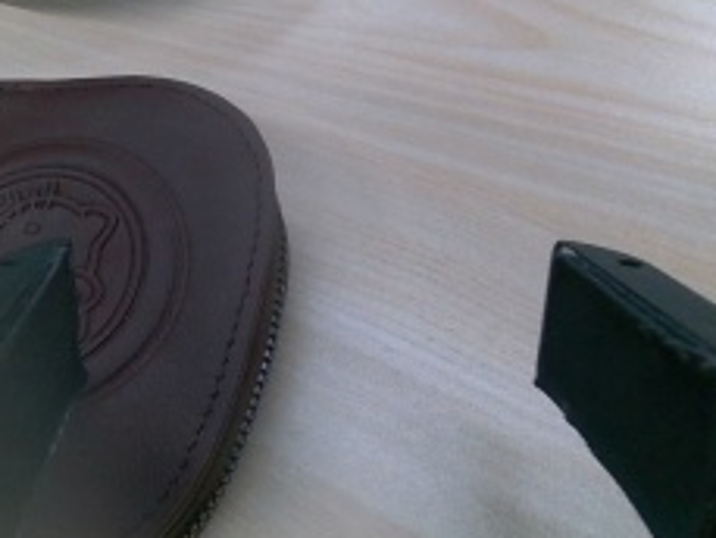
Seen from the camera, the spot at (251, 311) lies at a depth of 13.0 centimetres.
Relative to the camera, the spot at (489, 54) sits at a depth of 19.3 centimetres.
The nearer to the camera, of the spot at (420, 142) and the spot at (483, 342), is the spot at (483, 342).
From the viewpoint, the spot at (495, 23) is farther than the spot at (617, 198) by approximately 2.9 centimetres.
The camera is separated from the spot at (433, 251) by 16.3 centimetres.
